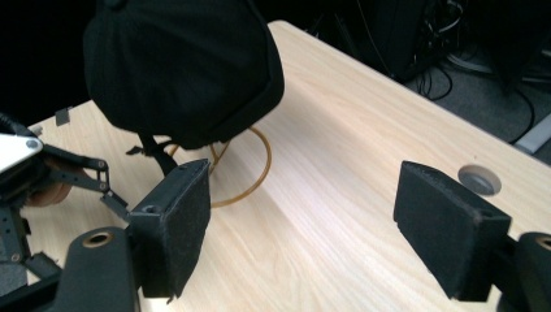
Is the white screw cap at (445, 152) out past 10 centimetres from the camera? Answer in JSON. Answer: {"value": null}
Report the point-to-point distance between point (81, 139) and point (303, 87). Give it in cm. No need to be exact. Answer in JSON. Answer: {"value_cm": 40}
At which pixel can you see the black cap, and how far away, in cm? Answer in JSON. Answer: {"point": [181, 72], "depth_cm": 22}
